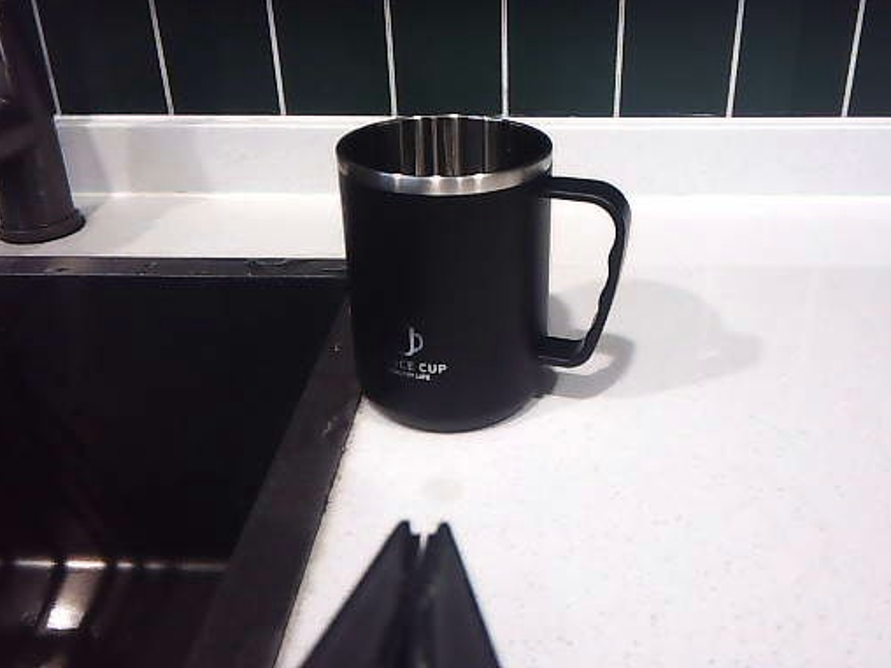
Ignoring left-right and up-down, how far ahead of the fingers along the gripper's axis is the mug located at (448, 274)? 0.180 metres in the pointing direction.
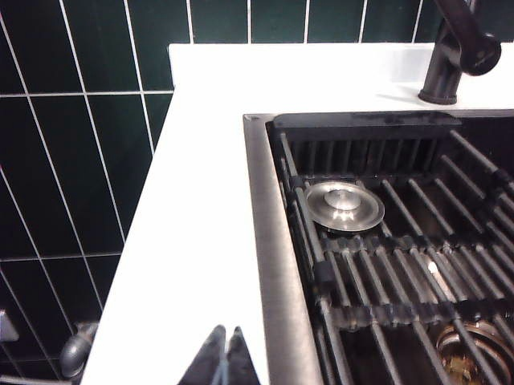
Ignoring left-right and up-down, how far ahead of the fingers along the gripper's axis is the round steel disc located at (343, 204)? 0.252 metres in the pointing direction.
